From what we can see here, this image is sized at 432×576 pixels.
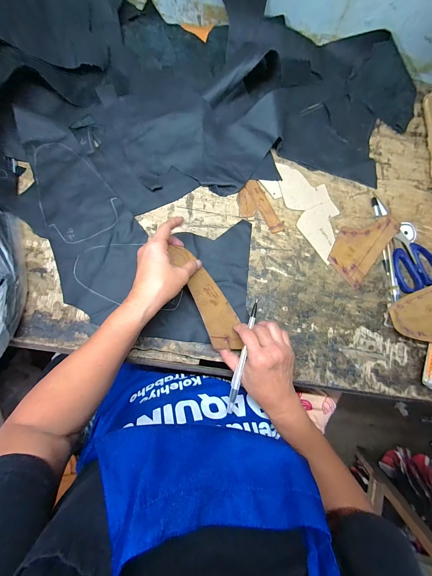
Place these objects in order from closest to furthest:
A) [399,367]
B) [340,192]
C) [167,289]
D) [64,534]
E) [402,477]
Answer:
[64,534], [167,289], [399,367], [340,192], [402,477]

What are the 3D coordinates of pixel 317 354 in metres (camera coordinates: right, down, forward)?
(0.164, 0.107, 0.368)

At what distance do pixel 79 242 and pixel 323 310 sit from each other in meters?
0.408

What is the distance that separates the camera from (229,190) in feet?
1.281

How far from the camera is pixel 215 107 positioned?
0.396 metres

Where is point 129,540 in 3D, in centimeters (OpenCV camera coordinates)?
(-5.9, 17.4, 15.6)

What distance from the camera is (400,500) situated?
31.67 inches

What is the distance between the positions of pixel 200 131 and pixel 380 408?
144.0 cm

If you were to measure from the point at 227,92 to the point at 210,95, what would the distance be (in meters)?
0.029

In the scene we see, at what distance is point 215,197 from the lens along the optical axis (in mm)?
392

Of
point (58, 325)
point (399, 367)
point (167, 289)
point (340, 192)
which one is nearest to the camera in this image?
point (167, 289)

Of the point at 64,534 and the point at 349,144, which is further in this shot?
the point at 349,144

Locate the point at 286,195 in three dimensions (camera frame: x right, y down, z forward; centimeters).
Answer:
(12.4, -16.3, 40.1)

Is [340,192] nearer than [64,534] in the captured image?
No

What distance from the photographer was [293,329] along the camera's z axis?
371 millimetres

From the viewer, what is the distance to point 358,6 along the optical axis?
385 mm

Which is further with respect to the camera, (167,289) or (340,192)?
(340,192)

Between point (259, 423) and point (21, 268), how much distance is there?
16.06 inches

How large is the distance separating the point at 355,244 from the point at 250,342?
26.6 cm

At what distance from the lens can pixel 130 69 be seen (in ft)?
1.304

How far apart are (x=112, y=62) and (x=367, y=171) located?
48.8 centimetres

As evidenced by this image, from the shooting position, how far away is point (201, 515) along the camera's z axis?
192mm

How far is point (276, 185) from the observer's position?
1.323ft
